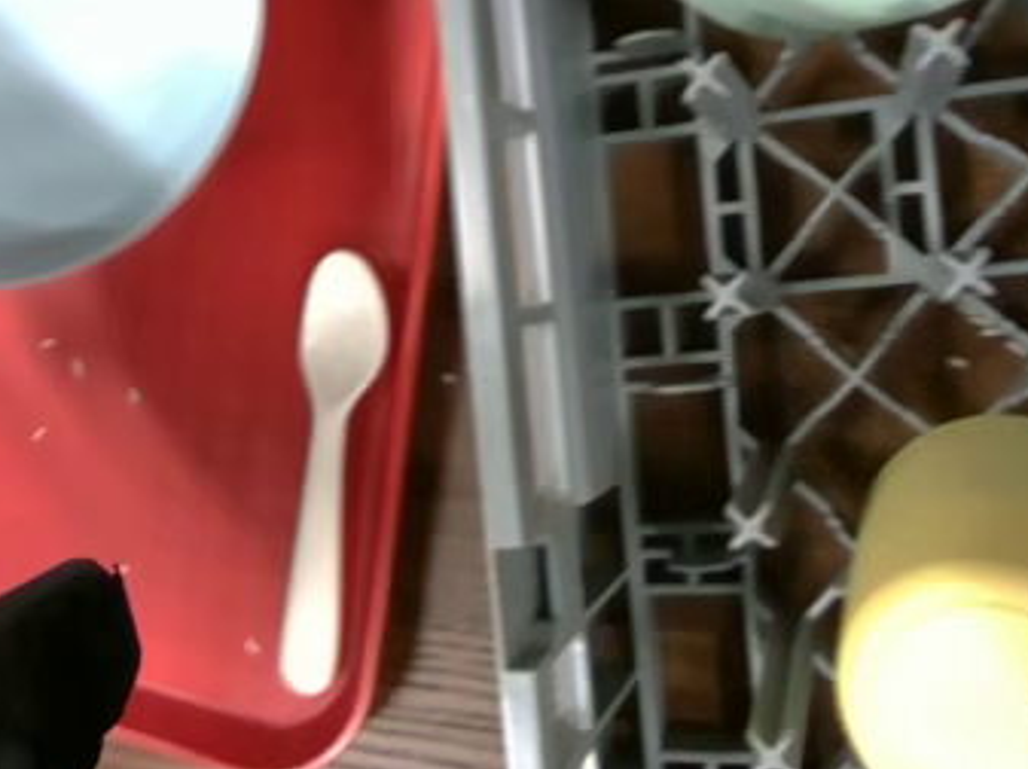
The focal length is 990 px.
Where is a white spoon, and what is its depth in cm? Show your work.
Location: (346, 315)
Edge pixels: (323, 689), (349, 253)
Size in the image = √((349 − 323)² + (689 − 253)²) = 437 px
Real size ≈ 15.5 cm
Depth = focal length × real size ÷ size in the image = 990 × 15.5 ÷ 437 = 35.1 cm
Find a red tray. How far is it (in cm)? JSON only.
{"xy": [13, 431], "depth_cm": 39.7}
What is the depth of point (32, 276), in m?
0.328
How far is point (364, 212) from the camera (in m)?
0.353
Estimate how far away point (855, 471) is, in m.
0.302
